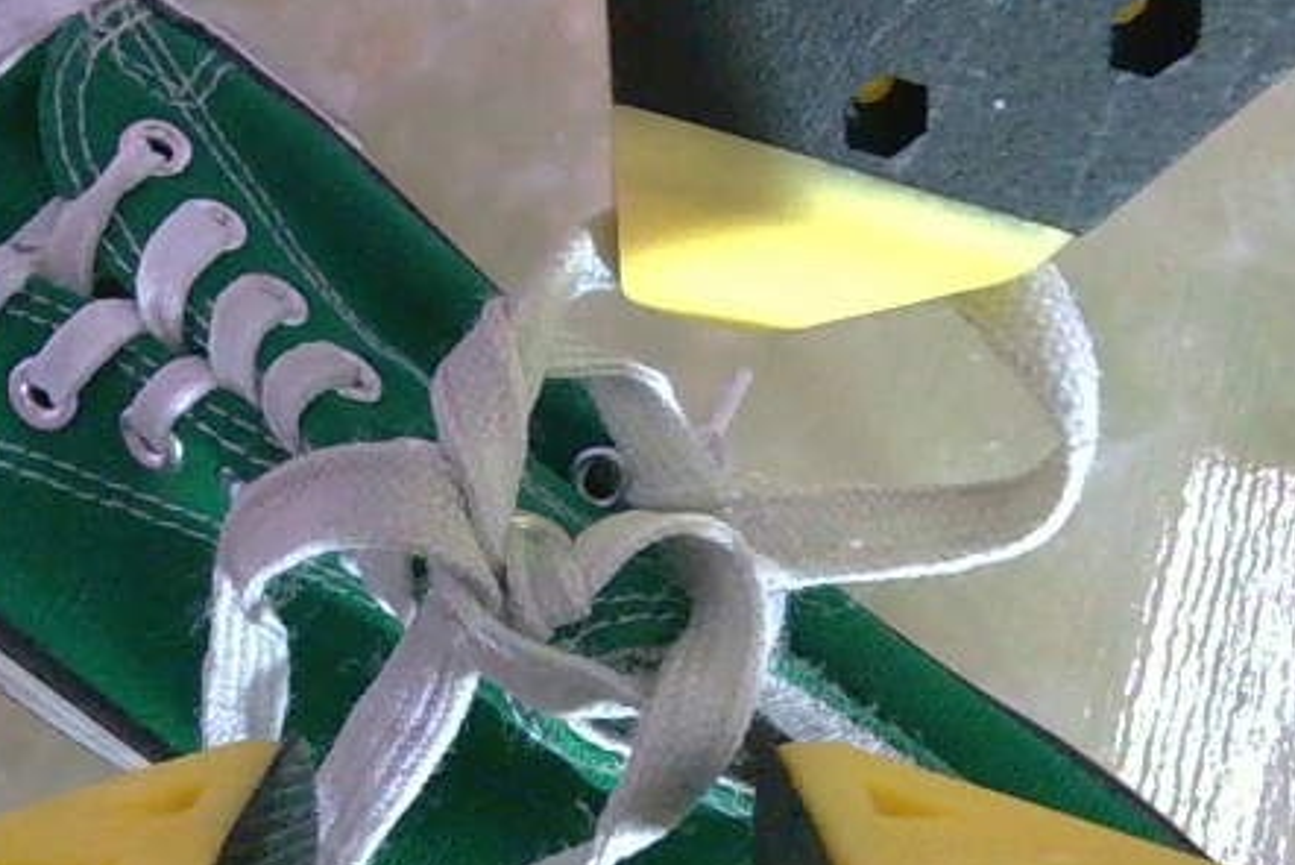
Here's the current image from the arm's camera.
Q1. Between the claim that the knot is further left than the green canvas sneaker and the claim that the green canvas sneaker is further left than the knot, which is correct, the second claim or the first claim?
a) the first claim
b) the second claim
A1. b) the second claim

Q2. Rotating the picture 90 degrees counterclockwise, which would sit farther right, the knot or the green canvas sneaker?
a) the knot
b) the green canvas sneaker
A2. a) the knot

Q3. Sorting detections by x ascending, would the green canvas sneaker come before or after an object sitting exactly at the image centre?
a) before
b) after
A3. a) before

